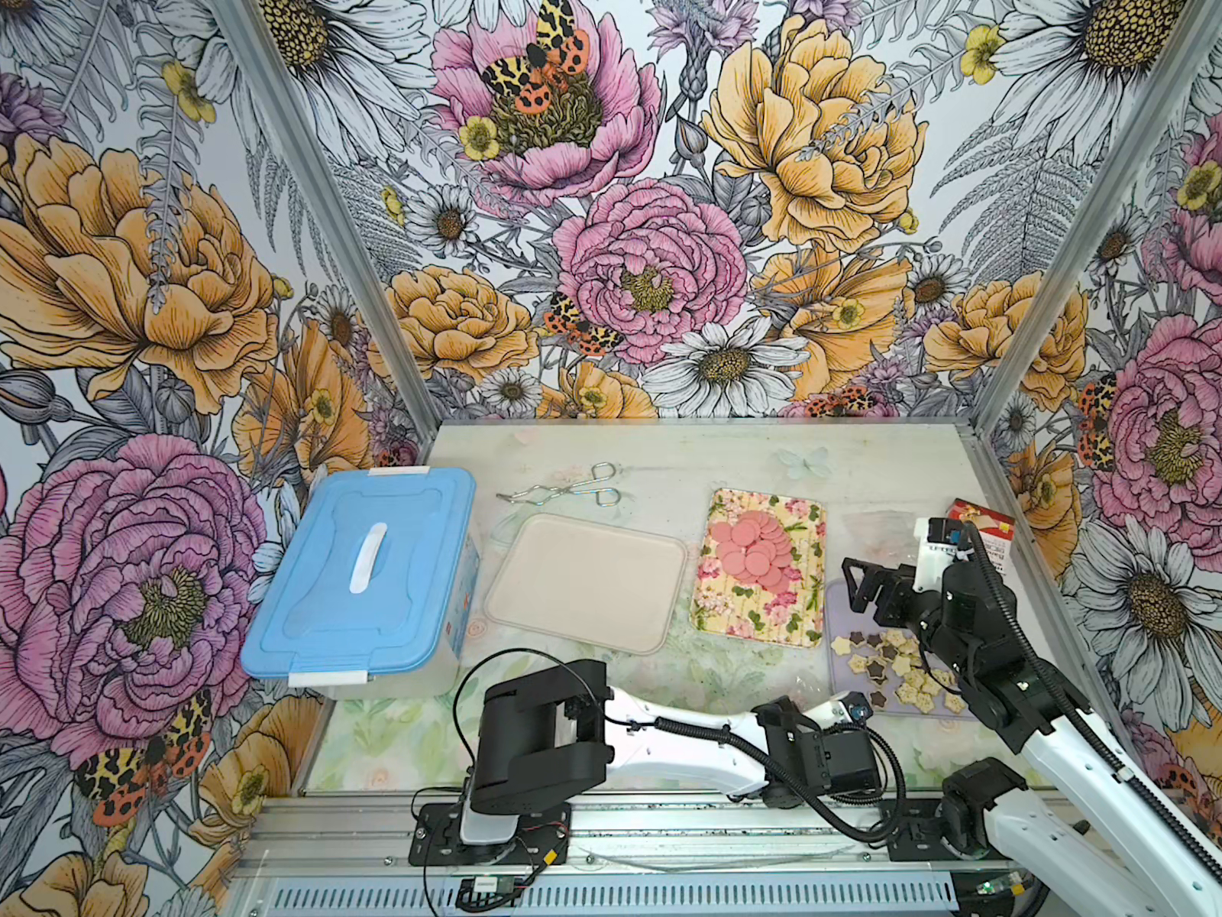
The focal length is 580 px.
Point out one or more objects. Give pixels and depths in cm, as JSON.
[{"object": "metal scissors", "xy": [601, 474], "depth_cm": 115.6}, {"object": "blue lidded storage box", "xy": [375, 592], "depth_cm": 78.8}]
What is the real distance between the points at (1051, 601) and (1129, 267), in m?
0.553
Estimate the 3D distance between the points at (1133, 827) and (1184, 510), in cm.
50.8
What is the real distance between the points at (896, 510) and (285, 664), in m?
0.984
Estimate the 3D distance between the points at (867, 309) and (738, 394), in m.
0.308
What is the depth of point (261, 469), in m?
0.784
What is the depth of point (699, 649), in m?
0.922
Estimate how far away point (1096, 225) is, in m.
0.922
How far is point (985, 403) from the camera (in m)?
1.220
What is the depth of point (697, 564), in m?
1.008
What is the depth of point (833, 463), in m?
1.169
